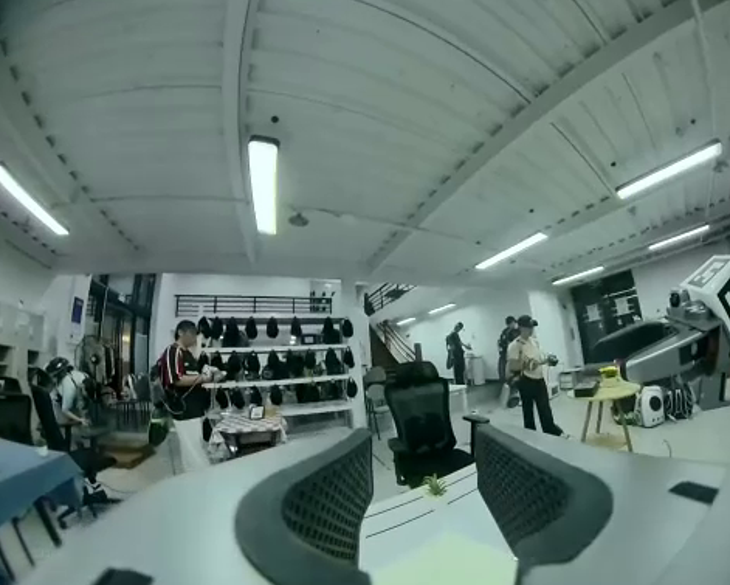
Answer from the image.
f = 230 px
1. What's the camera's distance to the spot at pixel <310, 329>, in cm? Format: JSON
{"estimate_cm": 326}
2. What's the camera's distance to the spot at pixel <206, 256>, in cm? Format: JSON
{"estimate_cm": 344}
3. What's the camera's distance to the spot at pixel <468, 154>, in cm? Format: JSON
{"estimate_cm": 187}
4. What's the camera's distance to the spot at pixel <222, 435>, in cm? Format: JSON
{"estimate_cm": 185}
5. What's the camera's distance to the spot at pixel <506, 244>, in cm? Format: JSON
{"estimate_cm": 352}
